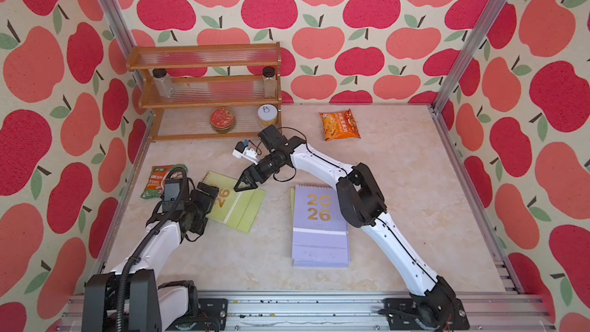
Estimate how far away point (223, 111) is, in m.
1.15
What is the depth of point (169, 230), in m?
0.59
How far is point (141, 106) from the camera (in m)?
1.01
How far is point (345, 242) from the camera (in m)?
0.81
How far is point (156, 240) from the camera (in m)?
0.55
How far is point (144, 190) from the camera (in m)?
0.96
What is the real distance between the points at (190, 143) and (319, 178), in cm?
56.2
